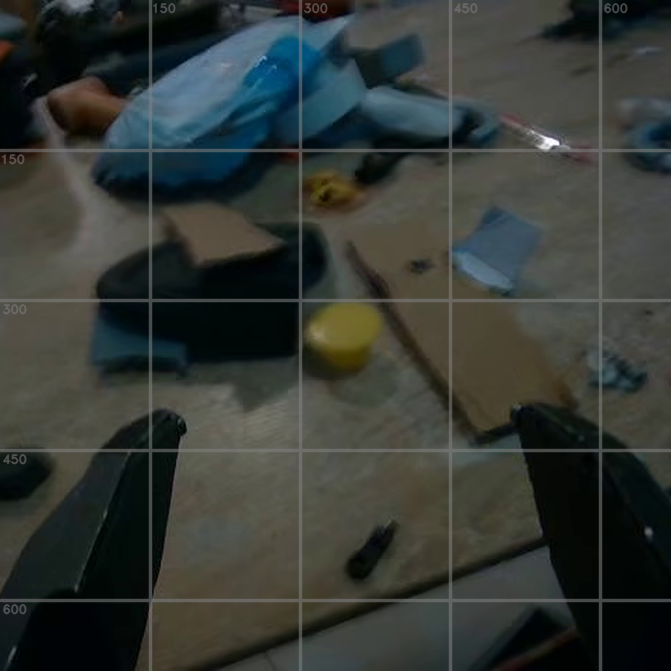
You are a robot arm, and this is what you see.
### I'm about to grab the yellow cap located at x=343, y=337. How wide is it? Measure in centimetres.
2.9 cm

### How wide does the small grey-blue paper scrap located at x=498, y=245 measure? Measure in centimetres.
3.1 cm

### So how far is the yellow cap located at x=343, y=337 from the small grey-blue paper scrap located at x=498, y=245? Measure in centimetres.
10.2 cm

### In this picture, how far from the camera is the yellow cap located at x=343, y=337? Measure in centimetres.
22.9 cm

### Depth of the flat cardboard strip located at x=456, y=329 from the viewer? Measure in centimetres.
24.0 cm

